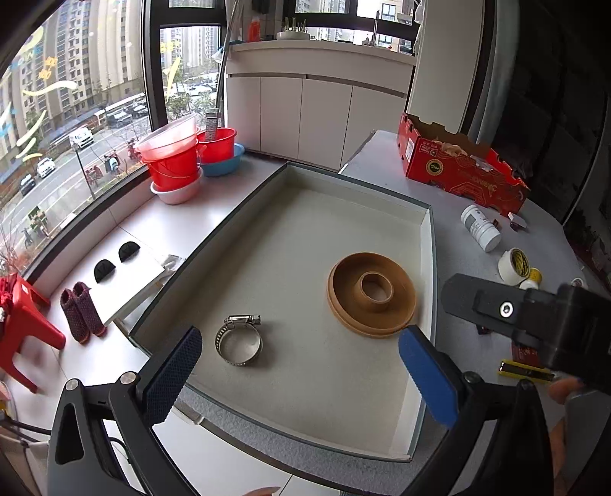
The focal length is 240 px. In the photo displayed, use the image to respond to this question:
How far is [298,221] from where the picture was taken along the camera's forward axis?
0.27 meters

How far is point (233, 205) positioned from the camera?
117.8 cm

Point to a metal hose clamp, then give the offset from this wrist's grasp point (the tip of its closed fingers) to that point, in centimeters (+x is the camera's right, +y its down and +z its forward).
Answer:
[240,340], offset (-4.6, 2.7, 4.0)

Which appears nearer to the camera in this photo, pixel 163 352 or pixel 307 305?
pixel 163 352

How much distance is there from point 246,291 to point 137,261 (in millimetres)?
669

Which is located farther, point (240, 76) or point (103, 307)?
point (240, 76)

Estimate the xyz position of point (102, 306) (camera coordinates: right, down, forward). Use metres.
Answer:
(-0.613, 0.144, 0.526)

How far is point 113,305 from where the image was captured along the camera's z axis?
0.54m

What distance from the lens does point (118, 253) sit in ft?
2.09

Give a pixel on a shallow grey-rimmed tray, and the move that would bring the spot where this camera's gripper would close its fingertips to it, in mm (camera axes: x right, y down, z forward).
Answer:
(428, 244), offset (141, -52, 99)

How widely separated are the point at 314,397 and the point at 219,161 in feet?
4.72

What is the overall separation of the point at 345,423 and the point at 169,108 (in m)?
1.66

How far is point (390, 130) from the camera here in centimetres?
102.4

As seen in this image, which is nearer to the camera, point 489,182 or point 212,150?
point 489,182

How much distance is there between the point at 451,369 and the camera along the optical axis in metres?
0.07

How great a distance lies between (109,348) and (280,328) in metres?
0.86

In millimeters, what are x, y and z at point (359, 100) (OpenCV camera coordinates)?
(307, -828, 982)

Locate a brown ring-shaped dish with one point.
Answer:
[372, 296]

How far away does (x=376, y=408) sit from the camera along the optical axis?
0.472 feet

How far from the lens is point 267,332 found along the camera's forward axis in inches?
7.07
